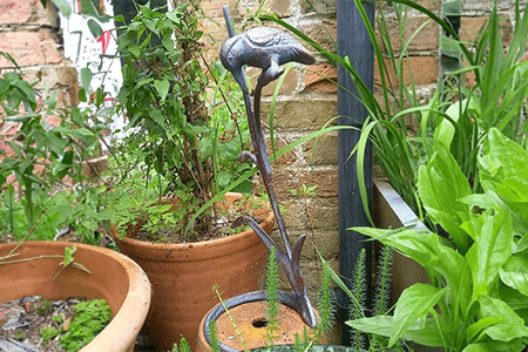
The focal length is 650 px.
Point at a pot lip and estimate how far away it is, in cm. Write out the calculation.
Location: (194, 243)
Endpoints: (115, 241), (272, 222)
Apparent size = √((272 − 115)² + (241 − 222)²) = 158 px
Physical size ≈ 31.8 cm
Distance = focal length × physical size / apparent size = 650 × 31.8 / 158 = 130.8 cm
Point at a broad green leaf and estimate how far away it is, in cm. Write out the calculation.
Location: (431, 259)
Endpoints: (353, 228), (471, 288)
Apparent size = √((471 − 353)² + (288 − 228)²) = 132 px
Physical size ≈ 17.8 cm
Distance = focal length × physical size / apparent size = 650 × 17.8 / 132 = 87.7 cm
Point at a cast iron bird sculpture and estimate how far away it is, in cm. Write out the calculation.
Location: (269, 62)
Endpoints: (224, 6), (309, 325)
Apparent size = √((309 − 224)² + (325 − 6)²) = 330 px
Physical size ≈ 50.3 cm
Distance = focal length × physical size / apparent size = 650 × 50.3 / 330 = 99.1 cm
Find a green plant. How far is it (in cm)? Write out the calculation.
Location: (272, 295)
Endpoints: (271, 340), (272, 246)
Apparent size = √((272 − 271)² + (340 − 246)²) = 94 px
Physical size ≈ 13.8 cm
Distance = focal length × physical size / apparent size = 650 × 13.8 / 94 = 95.4 cm
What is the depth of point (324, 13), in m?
1.464
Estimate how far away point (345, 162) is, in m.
1.381
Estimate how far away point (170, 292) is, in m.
1.331
